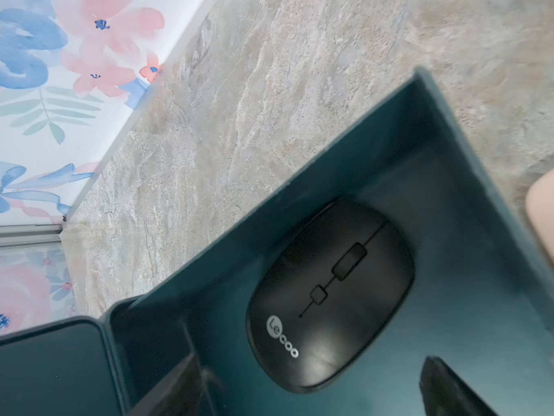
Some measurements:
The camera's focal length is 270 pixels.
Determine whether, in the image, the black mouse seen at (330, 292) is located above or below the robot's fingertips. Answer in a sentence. In the image, the black mouse seen at (330, 292) is above the robot's fingertips.
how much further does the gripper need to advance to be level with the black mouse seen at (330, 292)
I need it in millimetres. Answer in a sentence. Projected onto the approach axis, the distance from the fingertips to the black mouse seen at (330, 292) comes to 38 mm.
